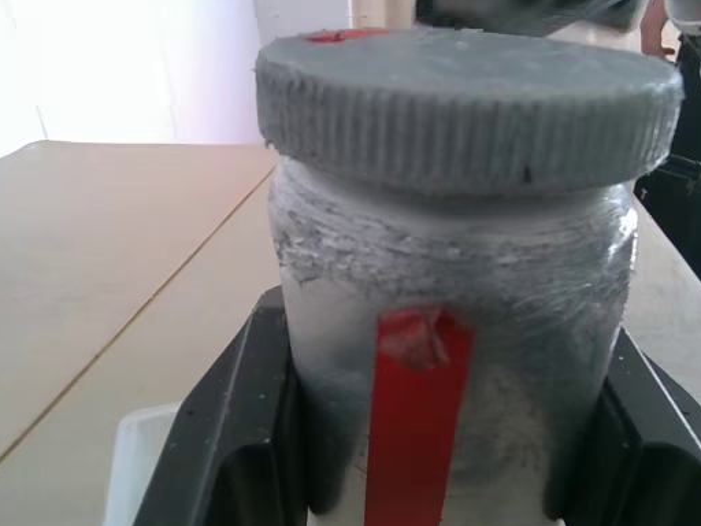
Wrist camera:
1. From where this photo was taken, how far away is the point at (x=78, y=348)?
35.1 cm
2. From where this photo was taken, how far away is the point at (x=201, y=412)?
6.3 cm
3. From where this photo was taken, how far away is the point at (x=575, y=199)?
5.4 cm
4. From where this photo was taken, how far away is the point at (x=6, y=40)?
78.1 cm
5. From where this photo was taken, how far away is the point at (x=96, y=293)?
41.3 cm
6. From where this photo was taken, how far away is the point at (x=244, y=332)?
7.5 cm
